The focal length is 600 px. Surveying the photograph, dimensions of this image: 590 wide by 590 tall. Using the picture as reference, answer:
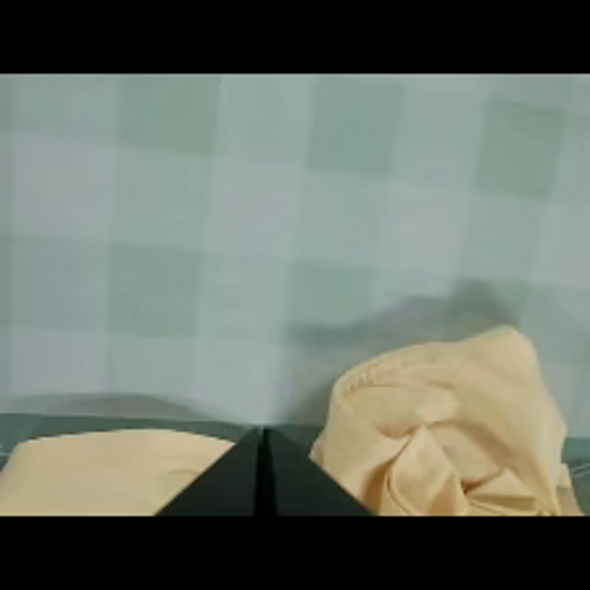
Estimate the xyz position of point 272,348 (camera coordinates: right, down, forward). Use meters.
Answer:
(0.008, 0.011, 0.307)

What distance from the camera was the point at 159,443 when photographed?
0.30m

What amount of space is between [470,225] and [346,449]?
0.13m

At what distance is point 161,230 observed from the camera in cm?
28.2

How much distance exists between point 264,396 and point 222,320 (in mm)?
47

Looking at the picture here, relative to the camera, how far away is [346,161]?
11.41 inches

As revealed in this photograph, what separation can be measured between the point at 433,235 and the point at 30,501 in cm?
24.0

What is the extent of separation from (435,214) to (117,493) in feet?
0.70

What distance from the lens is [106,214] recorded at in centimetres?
27.5

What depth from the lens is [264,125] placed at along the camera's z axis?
27.8cm

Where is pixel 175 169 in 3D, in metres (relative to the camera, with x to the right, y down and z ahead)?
(-0.037, -0.072, 0.275)

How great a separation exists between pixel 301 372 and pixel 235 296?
54 millimetres

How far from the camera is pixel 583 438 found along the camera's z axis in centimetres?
35.7

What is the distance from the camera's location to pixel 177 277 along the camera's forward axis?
0.948 feet

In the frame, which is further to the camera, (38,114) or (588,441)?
(588,441)

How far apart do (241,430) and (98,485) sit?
76mm

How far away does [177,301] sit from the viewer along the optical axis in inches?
11.49

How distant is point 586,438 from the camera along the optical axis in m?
0.36

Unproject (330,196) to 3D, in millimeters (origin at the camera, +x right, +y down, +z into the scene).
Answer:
(36, -64, 293)
